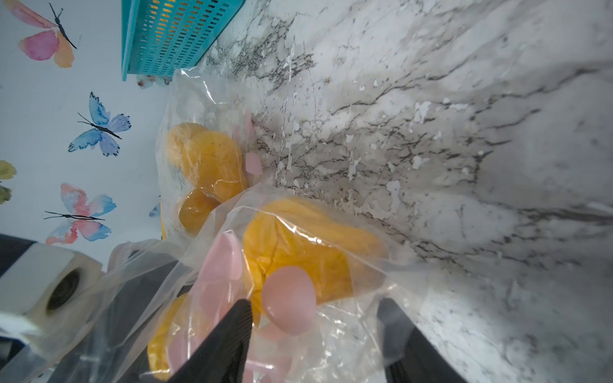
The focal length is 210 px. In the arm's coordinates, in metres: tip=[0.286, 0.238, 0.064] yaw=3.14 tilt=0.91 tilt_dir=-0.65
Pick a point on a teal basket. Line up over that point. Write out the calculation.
Teal basket: at (171, 29)
Where the gripper would land: (376, 277)
Gap right in the image ≈ -0.258 m
Gap up in the image ≈ 0.255 m
Image right, in the arm's axes = (cos(yaw), sin(yaw)) = (cos(3.14), sin(3.14)) = (-1.000, 0.002)
Image up, in the arm's axes = (-sin(yaw), cos(yaw)) = (-0.002, -1.000)
Move = gap right · image right + gap up · image up = -0.258 · (-1.000, 0.002) + 0.255 · (-0.002, -1.000) = (0.257, -0.256) m
Goal = tip + move = (0.286, 0.238) + (0.257, -0.256) = (0.543, -0.018) m
Distance to move = √(0.257² + (-0.256)²) = 0.363 m
Lined up to begin with (within 0.02 m)? 0.363 ≥ 0.02, so no
